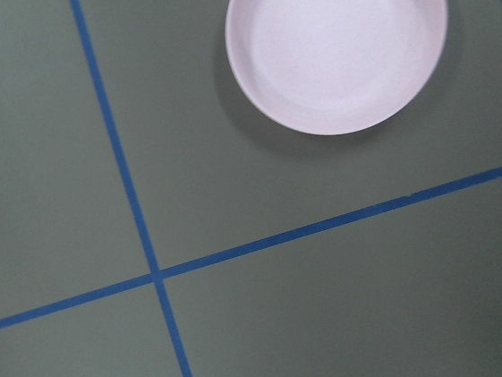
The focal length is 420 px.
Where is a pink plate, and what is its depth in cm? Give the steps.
Pixel: (329, 59)
Edges: (229, 59), (438, 59)
Size in the image = 438 − 229 = 209 px
Real size ≈ 19.8 cm
Depth = focal length × real size / size in the image = 420 × 19.8 / 209 = 39.8 cm
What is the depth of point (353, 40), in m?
0.416
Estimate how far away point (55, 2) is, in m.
0.453
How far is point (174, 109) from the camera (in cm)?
44.1
